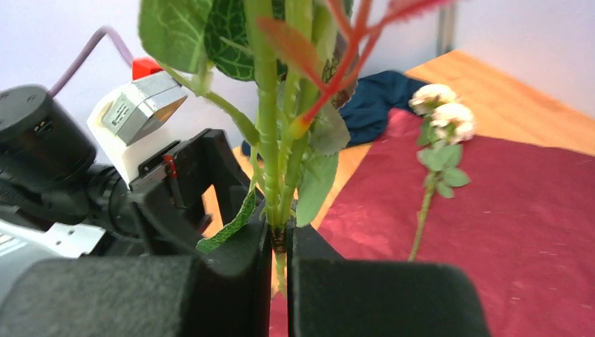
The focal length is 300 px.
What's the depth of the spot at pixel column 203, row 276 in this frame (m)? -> About 0.04 metres from the camera.
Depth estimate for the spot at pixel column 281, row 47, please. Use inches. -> Looks like 3 inches.
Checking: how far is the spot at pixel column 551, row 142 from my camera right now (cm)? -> 49 centimetres from the camera.
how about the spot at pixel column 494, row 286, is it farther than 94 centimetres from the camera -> nope
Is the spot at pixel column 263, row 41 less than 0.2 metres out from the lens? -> yep
